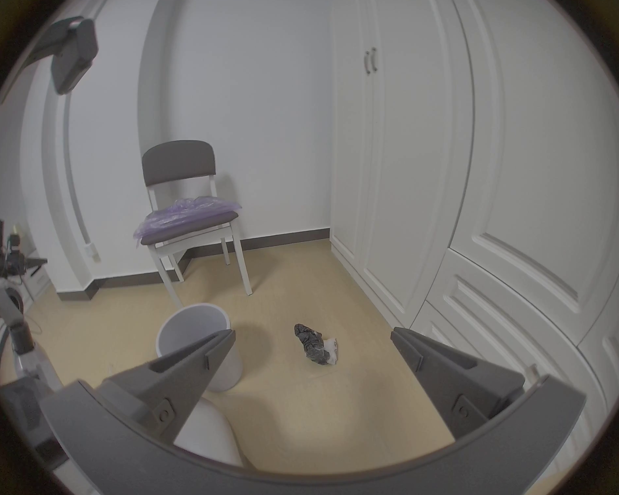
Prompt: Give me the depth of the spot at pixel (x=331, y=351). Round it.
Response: 54 centimetres

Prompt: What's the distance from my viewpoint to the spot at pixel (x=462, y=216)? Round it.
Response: 31 centimetres

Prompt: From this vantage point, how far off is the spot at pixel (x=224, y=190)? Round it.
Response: 104 centimetres

